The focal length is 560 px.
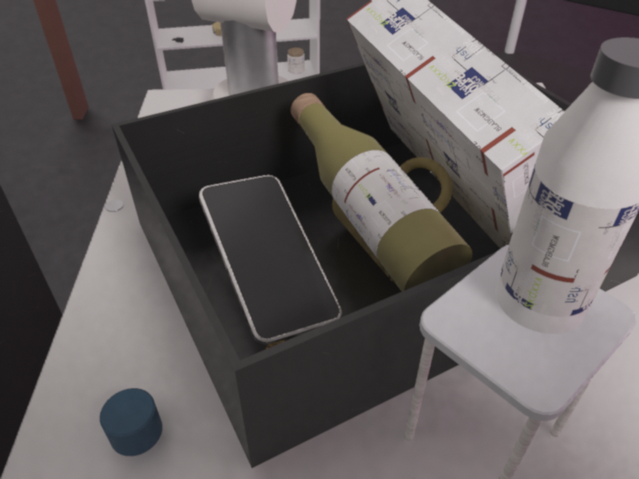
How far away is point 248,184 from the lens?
522 mm

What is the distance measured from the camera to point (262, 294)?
0.460m

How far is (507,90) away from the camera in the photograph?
0.406 metres

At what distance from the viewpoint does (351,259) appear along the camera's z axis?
21.64 inches

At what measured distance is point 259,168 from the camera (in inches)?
24.37

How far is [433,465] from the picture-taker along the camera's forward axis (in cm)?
40.1

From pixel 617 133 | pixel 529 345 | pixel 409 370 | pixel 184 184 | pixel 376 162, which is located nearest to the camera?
pixel 617 133

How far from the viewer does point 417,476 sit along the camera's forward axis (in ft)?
1.297

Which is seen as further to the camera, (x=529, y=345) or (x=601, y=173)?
(x=529, y=345)

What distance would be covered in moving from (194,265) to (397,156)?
0.935 ft

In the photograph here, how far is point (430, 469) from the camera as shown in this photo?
39.9 centimetres

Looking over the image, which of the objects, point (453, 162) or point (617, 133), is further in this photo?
point (453, 162)

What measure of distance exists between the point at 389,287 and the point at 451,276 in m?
0.154

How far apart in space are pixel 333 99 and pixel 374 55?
12.3 cm

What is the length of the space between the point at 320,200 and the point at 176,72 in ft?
7.356

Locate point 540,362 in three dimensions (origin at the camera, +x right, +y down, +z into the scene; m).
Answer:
(0.119, 0.066, 0.302)

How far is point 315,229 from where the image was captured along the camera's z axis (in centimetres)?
58.2

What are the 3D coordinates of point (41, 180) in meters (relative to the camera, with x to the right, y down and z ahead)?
(-0.999, -0.214, 2.022)

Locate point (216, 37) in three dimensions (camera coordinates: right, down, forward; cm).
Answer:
(-44.7, -87.1, 242.5)

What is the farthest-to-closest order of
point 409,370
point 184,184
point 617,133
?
point 184,184
point 409,370
point 617,133

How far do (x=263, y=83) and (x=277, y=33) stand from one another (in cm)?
190.2

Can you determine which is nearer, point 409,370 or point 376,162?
point 409,370

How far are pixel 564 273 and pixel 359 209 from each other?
0.190 meters
